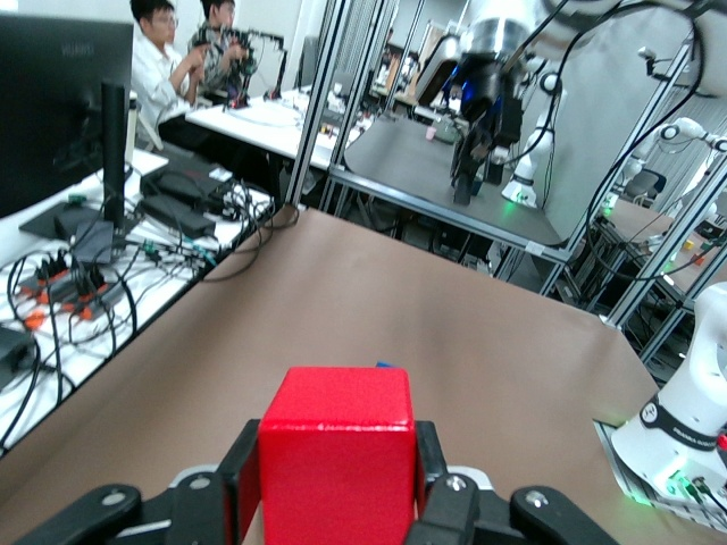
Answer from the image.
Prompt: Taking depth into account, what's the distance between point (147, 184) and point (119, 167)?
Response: 23.9cm.

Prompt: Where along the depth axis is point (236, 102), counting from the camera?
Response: 263.7cm.

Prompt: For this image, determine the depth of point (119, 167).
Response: 95.3cm.

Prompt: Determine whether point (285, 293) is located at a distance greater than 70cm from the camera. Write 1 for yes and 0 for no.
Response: 1

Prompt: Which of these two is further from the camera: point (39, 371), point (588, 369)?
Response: Point (588, 369).

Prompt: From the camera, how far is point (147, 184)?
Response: 118.4cm.

